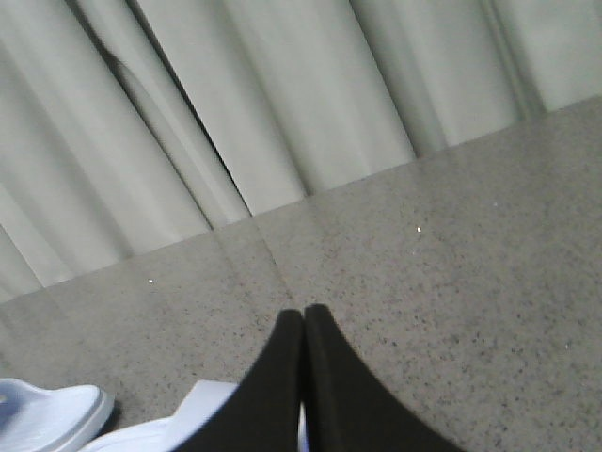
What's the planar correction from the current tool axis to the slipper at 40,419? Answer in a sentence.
The alignment correction needed for the slipper at 40,419 in the tool frame is 9.2 inches left and 9.7 inches down.

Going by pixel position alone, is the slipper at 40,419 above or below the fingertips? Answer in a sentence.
The slipper at 40,419 appears below the fingertips in the image.

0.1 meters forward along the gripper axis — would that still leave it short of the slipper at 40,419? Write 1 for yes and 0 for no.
1

